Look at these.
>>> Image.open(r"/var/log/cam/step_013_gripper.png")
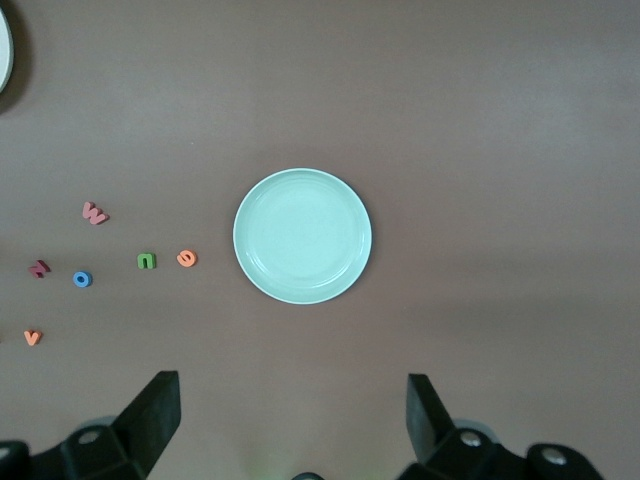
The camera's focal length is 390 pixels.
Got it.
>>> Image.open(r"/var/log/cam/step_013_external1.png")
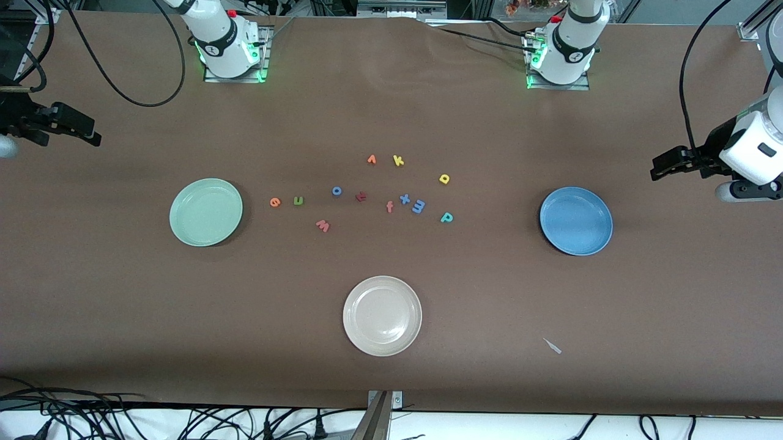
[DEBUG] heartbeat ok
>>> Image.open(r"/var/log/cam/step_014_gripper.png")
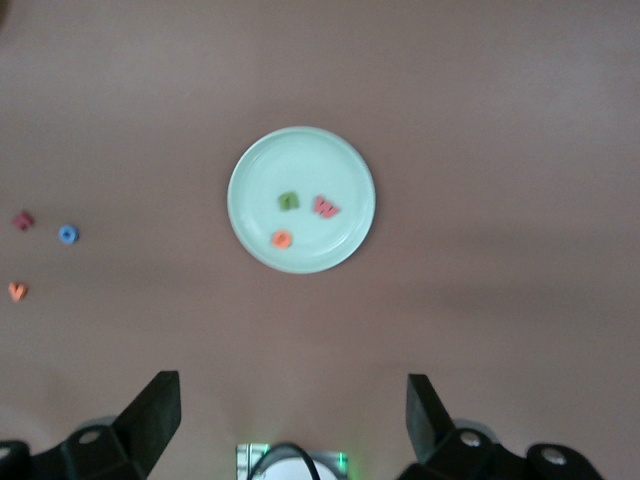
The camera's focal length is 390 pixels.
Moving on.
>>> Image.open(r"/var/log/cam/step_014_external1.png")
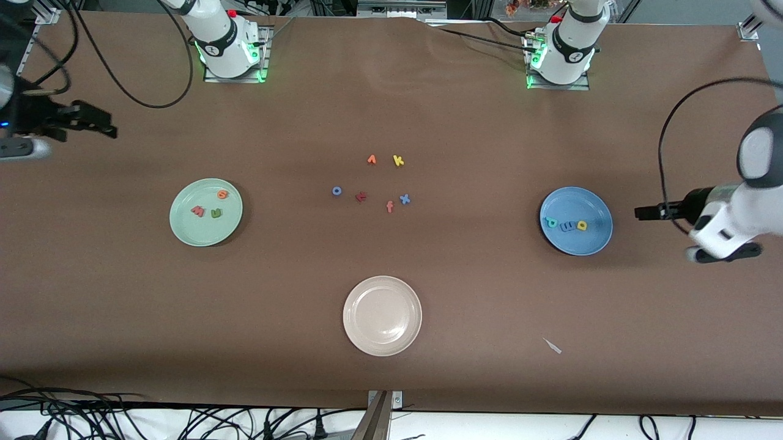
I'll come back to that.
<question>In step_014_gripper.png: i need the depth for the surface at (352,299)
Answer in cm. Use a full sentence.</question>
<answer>Relative to the camera, the surface at (352,299) sits at a depth of 58.6 cm.</answer>
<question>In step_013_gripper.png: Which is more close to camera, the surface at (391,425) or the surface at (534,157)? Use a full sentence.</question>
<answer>Looking at the surface at (391,425) and the surface at (534,157), what sits nearer the lens is the surface at (534,157).</answer>
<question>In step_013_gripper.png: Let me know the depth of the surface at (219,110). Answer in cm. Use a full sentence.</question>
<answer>The distance from the camera to the surface at (219,110) is 55.0 cm.</answer>
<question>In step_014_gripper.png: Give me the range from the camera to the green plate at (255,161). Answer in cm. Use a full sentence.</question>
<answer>From where the picture was taken, the green plate at (255,161) is about 52.6 cm away.</answer>
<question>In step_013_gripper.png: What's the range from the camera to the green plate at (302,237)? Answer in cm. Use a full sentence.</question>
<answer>The distance between the lens and the green plate at (302,237) is 57.6 cm.</answer>
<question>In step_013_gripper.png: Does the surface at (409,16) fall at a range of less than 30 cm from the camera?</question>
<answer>no</answer>
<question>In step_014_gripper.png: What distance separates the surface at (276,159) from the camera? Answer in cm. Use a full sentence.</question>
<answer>The distance from the camera to the surface at (276,159) comes out to 52.9 cm.</answer>
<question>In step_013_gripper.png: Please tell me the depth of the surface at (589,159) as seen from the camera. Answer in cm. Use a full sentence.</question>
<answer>The photo places the surface at (589,159) at a depth of 54.0 cm.</answer>
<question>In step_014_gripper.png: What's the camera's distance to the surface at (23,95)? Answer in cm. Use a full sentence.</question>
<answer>The photo places the surface at (23,95) at a depth of 53.0 cm.</answer>
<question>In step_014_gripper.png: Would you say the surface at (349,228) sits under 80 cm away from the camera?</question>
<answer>yes</answer>
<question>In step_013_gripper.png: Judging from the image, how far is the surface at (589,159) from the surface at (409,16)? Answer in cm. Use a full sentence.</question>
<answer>distance from the surface at (589,159) to the surface at (409,16) is roughly 32.1 cm</answer>
